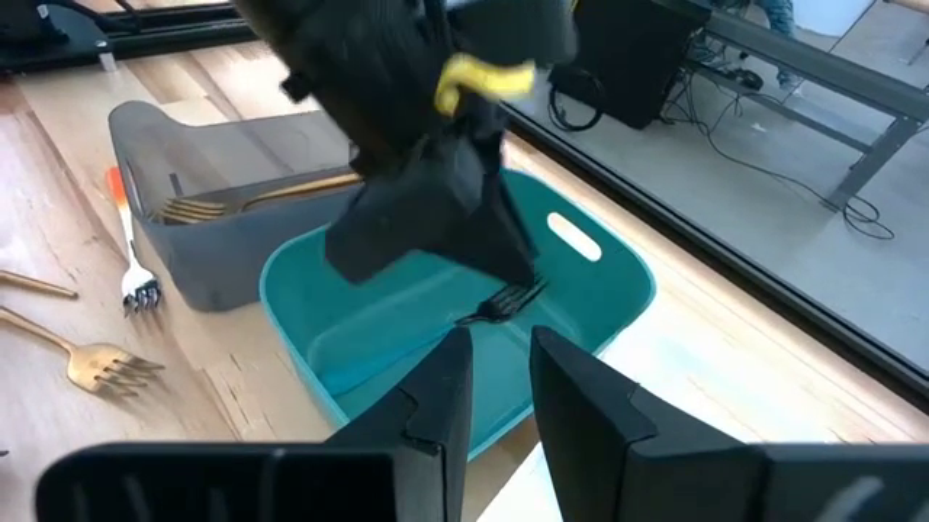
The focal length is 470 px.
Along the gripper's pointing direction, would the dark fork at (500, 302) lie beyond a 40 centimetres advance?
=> no
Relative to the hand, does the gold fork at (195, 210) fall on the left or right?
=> left
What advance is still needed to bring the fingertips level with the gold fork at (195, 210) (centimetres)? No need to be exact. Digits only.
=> 25
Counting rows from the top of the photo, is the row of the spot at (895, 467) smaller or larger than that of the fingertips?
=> larger
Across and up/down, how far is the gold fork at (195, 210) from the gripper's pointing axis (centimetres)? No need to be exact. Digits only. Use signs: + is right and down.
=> (-21, 3)
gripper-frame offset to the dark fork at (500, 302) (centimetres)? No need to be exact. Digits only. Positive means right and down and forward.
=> (2, 9, 22)
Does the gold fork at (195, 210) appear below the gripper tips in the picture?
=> no
